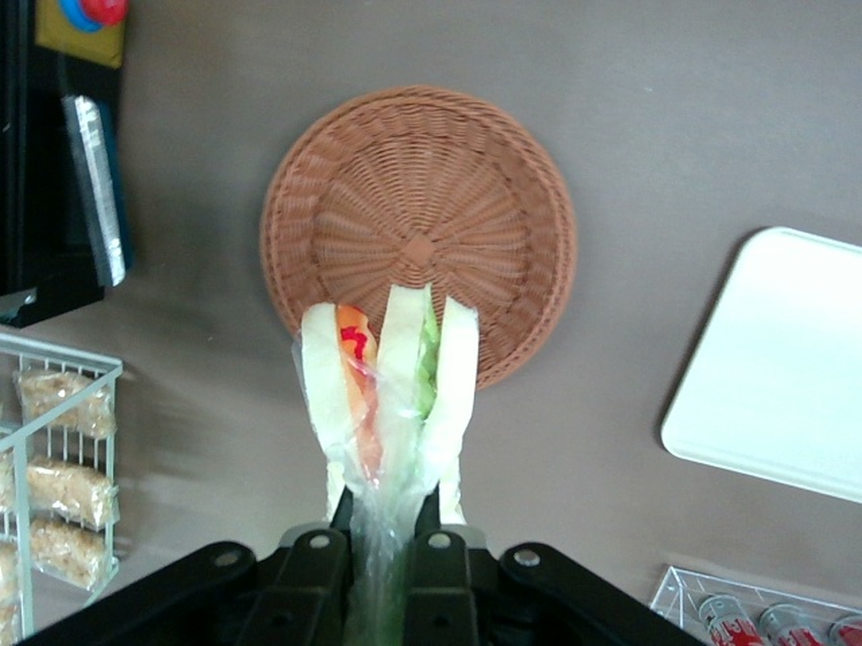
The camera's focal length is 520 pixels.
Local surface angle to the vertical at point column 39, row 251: 3°
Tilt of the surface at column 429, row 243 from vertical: 88°
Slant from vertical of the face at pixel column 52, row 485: 85°
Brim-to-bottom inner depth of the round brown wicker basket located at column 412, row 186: 1.8 inches
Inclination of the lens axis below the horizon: 72°
